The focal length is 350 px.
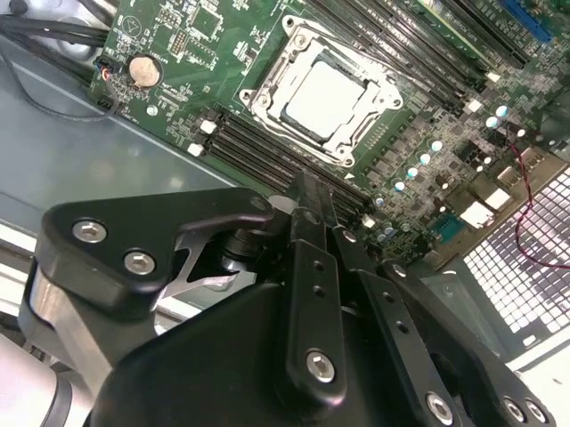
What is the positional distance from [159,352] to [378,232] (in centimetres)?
27.7

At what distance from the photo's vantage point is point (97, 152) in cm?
21.8

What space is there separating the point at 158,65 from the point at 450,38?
20.0cm

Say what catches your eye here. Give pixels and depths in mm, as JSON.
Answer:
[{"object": "green board", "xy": [191, 49], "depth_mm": 239}, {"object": "cpu", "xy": [325, 97], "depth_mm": 249}]

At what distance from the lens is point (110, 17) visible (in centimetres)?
24.0

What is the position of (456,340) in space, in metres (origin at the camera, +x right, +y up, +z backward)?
(0.047, -0.035, -0.095)

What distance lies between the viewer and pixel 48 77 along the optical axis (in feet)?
0.80

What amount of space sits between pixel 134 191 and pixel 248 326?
0.534 ft

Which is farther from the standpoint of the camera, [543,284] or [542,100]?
[542,100]

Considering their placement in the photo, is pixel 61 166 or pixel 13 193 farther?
pixel 61 166

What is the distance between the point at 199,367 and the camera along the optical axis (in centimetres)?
6.2

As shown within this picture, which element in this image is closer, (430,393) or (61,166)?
(430,393)

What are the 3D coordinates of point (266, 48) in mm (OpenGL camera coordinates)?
(-12, 111, -239)

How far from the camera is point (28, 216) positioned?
150 millimetres

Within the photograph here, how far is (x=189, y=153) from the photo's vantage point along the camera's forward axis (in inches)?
10.99

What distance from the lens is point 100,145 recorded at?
225 millimetres

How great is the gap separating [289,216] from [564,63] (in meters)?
0.25

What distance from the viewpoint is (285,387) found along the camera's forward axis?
6.1cm
